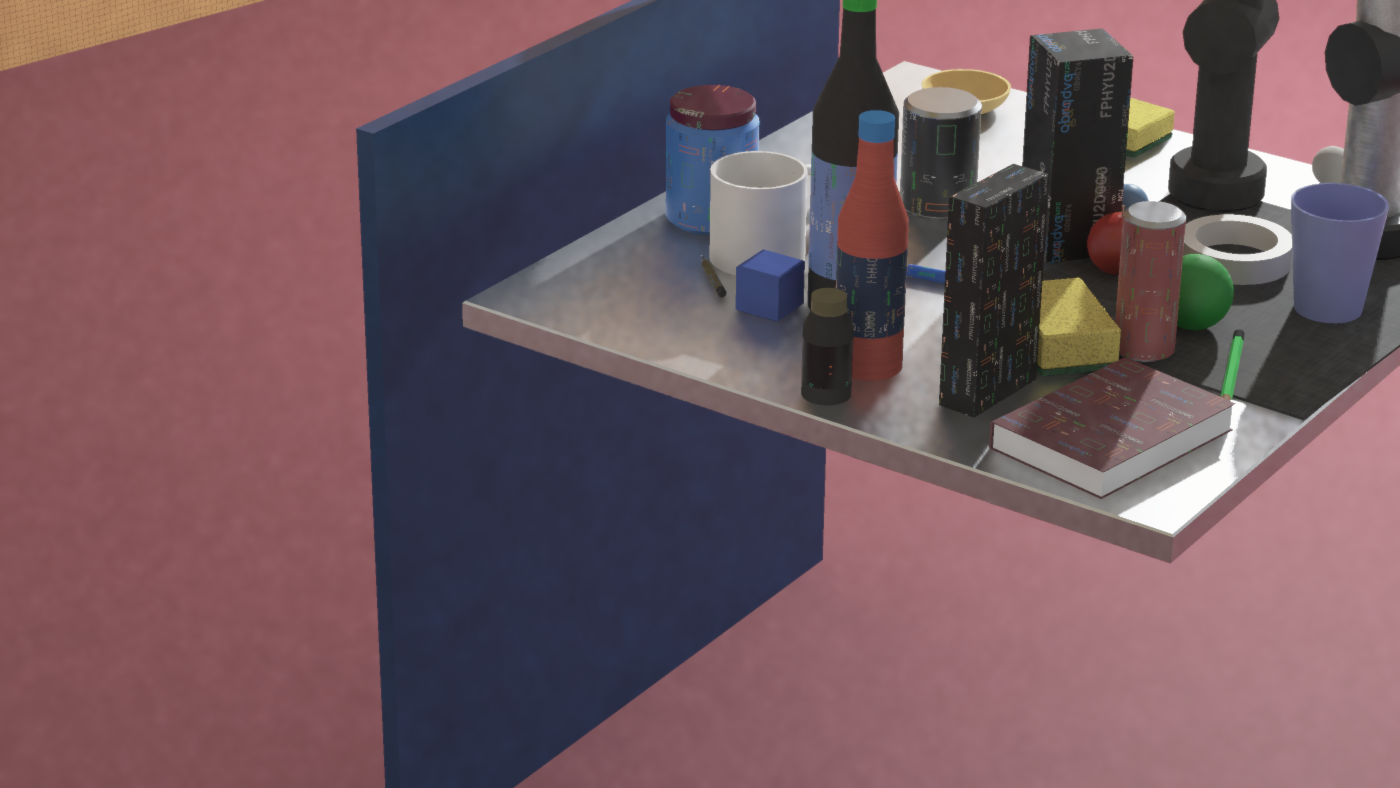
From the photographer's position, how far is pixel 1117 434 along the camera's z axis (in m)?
2.56

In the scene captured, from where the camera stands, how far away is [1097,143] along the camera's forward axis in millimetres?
2868

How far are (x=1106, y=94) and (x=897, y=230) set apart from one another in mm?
317

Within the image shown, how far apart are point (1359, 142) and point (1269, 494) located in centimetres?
105.2

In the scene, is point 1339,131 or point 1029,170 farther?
point 1339,131

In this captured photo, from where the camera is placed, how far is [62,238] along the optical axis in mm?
4528

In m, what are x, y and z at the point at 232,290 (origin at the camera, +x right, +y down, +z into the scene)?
(-0.651, -0.144, 4.378)

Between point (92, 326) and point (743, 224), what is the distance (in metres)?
1.66

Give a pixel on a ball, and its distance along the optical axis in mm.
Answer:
[1203,292], 2745 mm

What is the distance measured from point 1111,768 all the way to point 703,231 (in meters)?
0.80

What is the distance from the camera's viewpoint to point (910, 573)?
12.149 feet

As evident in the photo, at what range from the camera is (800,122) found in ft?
10.56

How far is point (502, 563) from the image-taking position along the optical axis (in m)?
3.17

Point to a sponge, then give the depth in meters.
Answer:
(1074, 330), 2.696 meters

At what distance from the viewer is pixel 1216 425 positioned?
2.61 meters

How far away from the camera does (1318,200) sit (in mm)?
2820

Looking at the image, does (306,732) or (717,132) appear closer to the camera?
(717,132)

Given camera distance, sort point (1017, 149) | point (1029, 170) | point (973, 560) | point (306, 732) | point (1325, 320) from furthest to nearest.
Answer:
point (973, 560) → point (306, 732) → point (1017, 149) → point (1325, 320) → point (1029, 170)

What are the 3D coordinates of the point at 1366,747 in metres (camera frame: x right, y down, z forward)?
(0.717, 0.380, 3.383)
